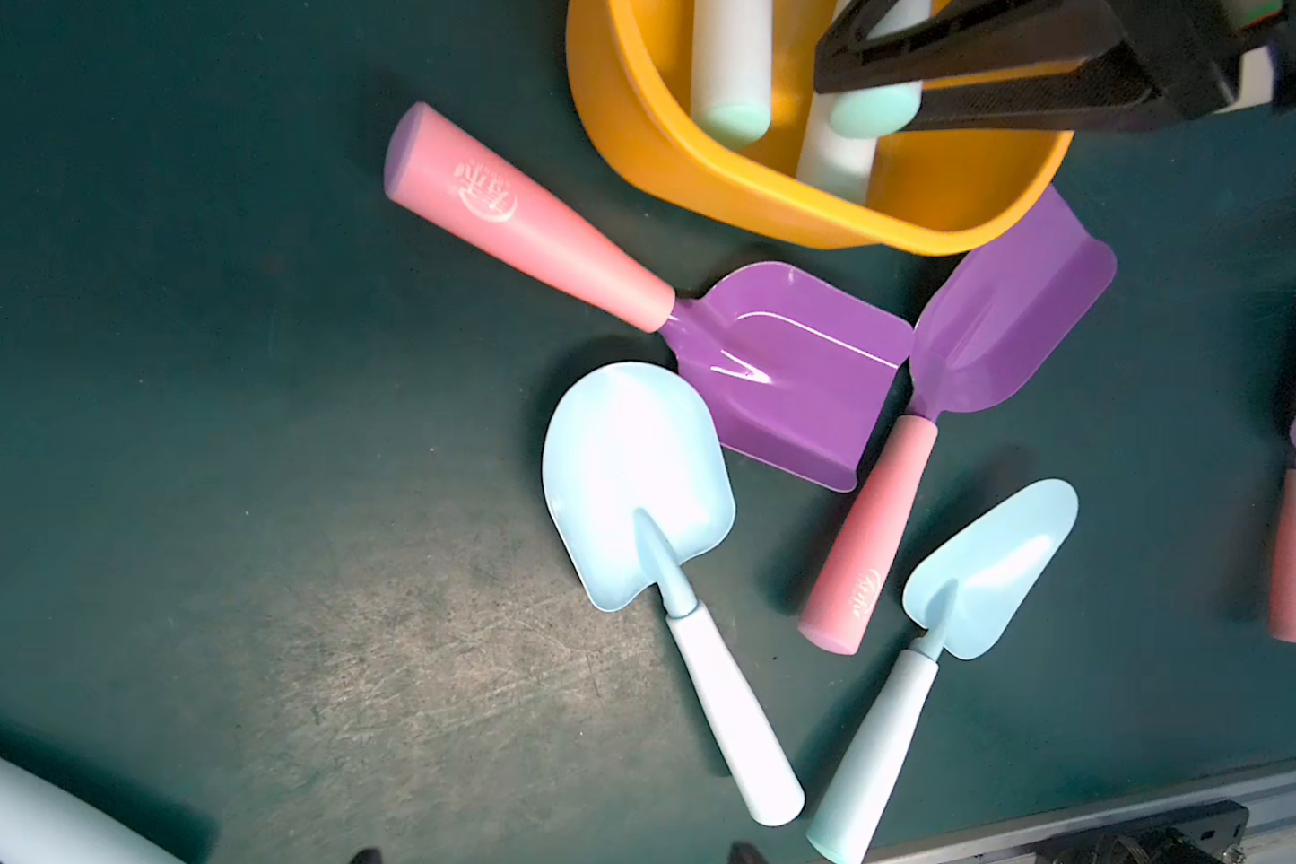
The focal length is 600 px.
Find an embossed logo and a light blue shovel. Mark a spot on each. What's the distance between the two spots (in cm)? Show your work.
Embossed logo: at (486, 193), depth ≈ 17.6 cm
Light blue shovel: at (964, 593), depth ≈ 30.4 cm
Gap across the image ≈ 26.1 cm
Depth gap = 30.4 - 17.6 = 12.8 cm
Distance = √(gap across the image² + depth gap²) = √(26.1² + 12.8²) = 29.1 cm
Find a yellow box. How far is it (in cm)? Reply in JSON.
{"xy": [958, 186], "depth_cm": 21.0}
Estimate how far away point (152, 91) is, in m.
0.171
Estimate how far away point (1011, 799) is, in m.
0.369
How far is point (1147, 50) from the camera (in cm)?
11.8
